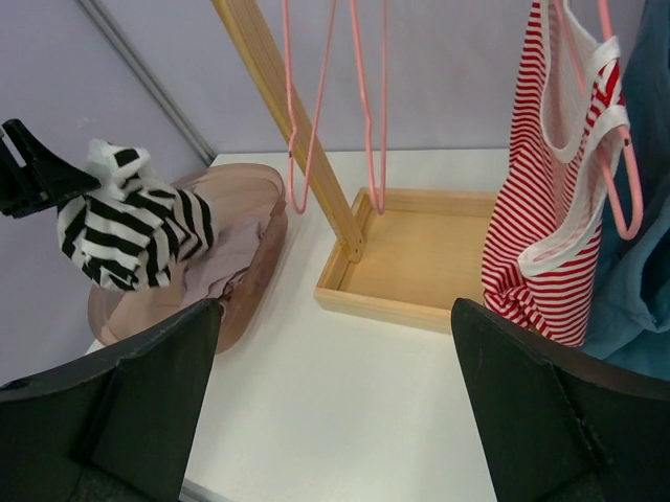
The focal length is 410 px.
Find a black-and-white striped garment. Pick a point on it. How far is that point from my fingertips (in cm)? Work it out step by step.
Where the fingertips would meet: at (334, 309), depth ≈ 14.9 cm
Black-and-white striped garment: at (127, 230), depth ≈ 57.5 cm
Ahead = object depth - fingertip depth = 57.5 - 14.9 = 42.6 cm
Right of the fingertips ≈ -29.7 cm
Down from the fingertips ≈ -5.5 cm
Distance = sqrt(ahead^2 + right^2 + down^2) = sqrt(42.6^2 + (-29.7)^2 + (-5.5)^2) = 52.2 cm
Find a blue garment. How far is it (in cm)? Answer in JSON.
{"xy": [643, 344], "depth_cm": 41.8}
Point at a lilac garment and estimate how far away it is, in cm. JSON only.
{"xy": [215, 274], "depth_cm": 74.8}
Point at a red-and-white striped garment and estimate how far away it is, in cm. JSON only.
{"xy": [550, 251], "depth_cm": 34.0}
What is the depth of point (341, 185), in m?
0.873
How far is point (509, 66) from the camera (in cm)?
64.5
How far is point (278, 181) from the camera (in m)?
0.788
